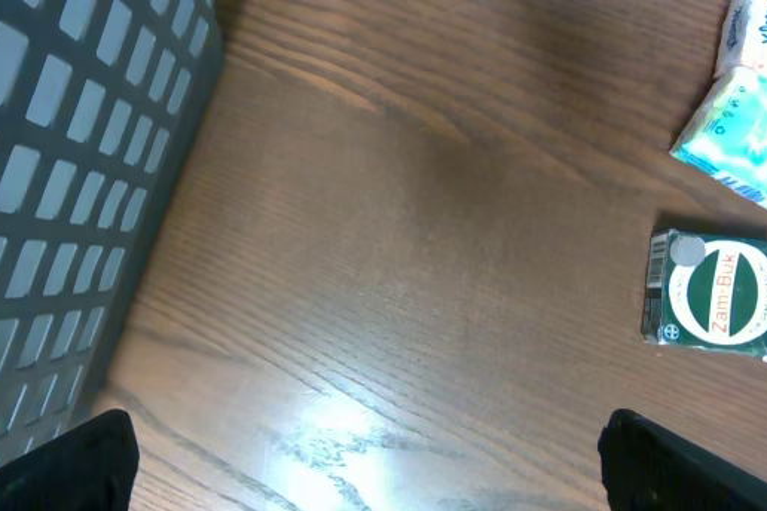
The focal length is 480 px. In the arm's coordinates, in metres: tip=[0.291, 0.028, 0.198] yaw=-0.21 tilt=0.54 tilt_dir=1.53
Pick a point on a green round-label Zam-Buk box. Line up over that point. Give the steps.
Green round-label Zam-Buk box: at (718, 277)
Spot straight below the gripper: (396, 349)
Error right in the picture ≈ 0.174 m
Error up in the picture ≈ 0.043 m
Picture right, in the arm's axes = (cos(yaw), sin(yaw)) = (cos(-0.21), sin(-0.21)) = (0.978, -0.208)
Picture up, in the arm's axes = (-sin(yaw), cos(yaw)) = (0.208, 0.978)
Move = error right · picture right + error up · picture up = 0.174 · (0.978, -0.208) + 0.043 · (0.208, 0.978) = (0.179, 0.006) m
Target = tip + move = (0.291, 0.028) + (0.179, 0.006) = (0.470, 0.034) m
Distance to move = √(0.179² + 0.006²) = 0.179 m
Lined up before moving (within 0.02 m)? 0.179 ≥ 0.02, so no
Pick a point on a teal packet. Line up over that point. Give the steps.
Teal packet: at (757, 138)
Spot straight below the gripper: (396, 349)
Error right in the picture ≈ 0.194 m
Error up in the picture ≈ 0.117 m
Picture right, in the arm's axes = (cos(yaw), sin(yaw)) = (cos(-0.21), sin(-0.21)) = (0.978, -0.208)
Picture up, in the arm's axes = (-sin(yaw), cos(yaw)) = (0.208, 0.978)
Move = error right · picture right + error up · picture up = 0.194 · (0.978, -0.208) + 0.117 · (0.208, 0.978) = (0.214, 0.074) m
Target = tip + move = (0.291, 0.028) + (0.214, 0.074) = (0.505, 0.102) m
Distance to move = √(0.214² + 0.074²) = 0.226 m
Lined up before moving (within 0.02 m)? 0.226 ≥ 0.02, so no
